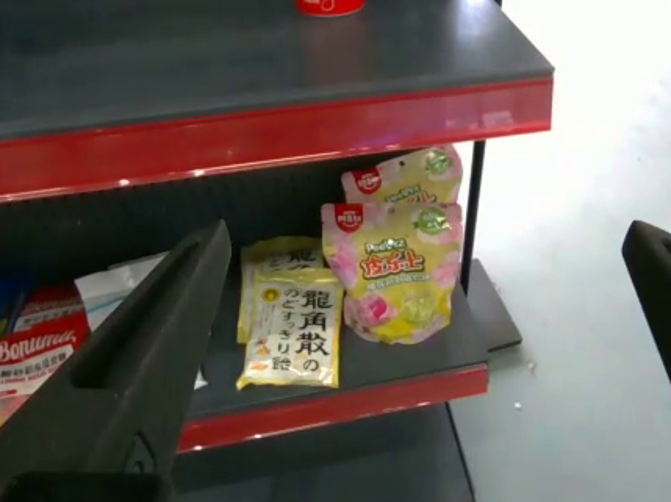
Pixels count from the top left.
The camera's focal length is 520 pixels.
(1) If each object's y is its pixel distance from the top edge of the image, which is nearer zero, the pink-green snack pouch or the yellow packet at (294, 344)?
Solution: the pink-green snack pouch
(2) Were the photo printed and hung upside down on a wall, which of the pink-green snack pouch or the yellow packet at (294, 344) would be seen nearer the floor?
Solution: the pink-green snack pouch
